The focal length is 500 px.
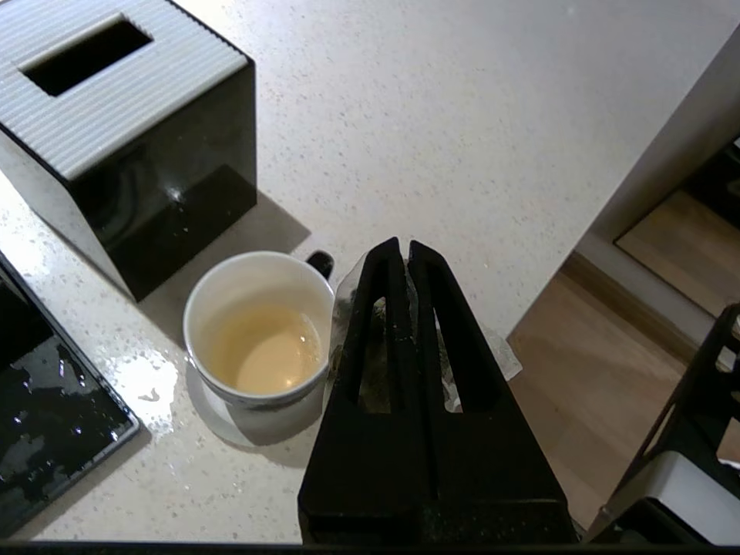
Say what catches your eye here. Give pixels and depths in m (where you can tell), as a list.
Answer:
- tea bag (500, 357)
- cup (260, 331): 0.354 m
- small white saucer (219, 412)

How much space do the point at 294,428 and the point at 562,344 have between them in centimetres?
107.7

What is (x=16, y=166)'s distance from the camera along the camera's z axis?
0.996ft

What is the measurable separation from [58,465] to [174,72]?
0.843ft

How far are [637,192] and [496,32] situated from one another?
0.686m

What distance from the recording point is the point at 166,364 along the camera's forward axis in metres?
0.361

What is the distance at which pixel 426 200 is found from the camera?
468 mm

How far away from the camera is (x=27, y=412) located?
12.84 inches

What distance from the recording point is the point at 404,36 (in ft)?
1.841

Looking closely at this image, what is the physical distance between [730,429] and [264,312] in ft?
1.494

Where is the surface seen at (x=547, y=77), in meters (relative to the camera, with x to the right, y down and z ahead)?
(0.201, -0.226, 0.570)

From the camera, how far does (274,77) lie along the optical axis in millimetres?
503

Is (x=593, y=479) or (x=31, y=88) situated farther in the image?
(x=593, y=479)

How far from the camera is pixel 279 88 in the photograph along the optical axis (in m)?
0.498

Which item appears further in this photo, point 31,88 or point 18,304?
point 18,304

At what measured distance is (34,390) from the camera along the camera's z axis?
33.3 cm

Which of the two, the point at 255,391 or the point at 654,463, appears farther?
the point at 654,463

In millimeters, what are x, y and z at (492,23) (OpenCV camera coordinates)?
(146, -301, 597)
